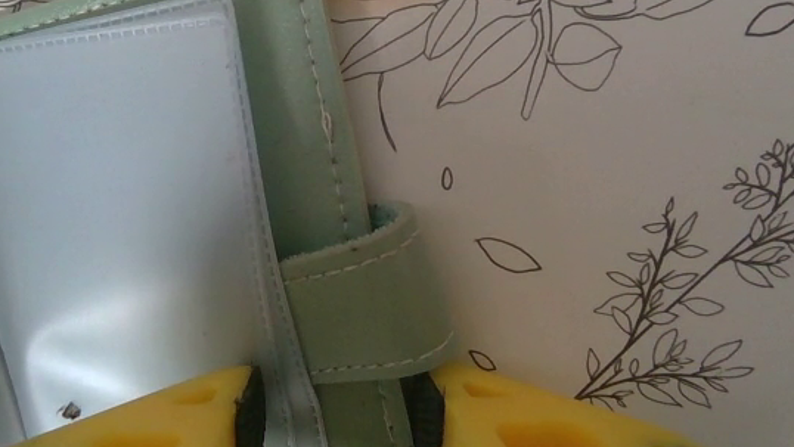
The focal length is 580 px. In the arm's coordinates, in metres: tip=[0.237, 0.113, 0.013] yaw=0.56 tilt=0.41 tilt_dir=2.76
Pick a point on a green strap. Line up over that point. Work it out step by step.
Green strap: at (365, 312)
Spot straight below the gripper: (339, 390)
Error right in the picture ≈ 0.005 m
Error up in the picture ≈ 0.016 m
Picture right, in the arm's axes = (cos(yaw), sin(yaw)) = (cos(0.56), sin(0.56)) = (0.847, 0.531)
Picture up, in the arm's axes = (-sin(yaw), cos(yaw)) = (-0.531, 0.847)
Move = error right · picture right + error up · picture up = 0.005 · (0.847, 0.531) + 0.016 · (-0.531, 0.847) = (-0.004, 0.016) m
Target = tip + move = (0.237, 0.113) + (-0.004, 0.016) = (0.233, 0.129) m
Length of the move = √((-0.004)² + 0.016²) = 0.016 m
Already lined up (within 0.02 m)? 0.016 < 0.02, so yes
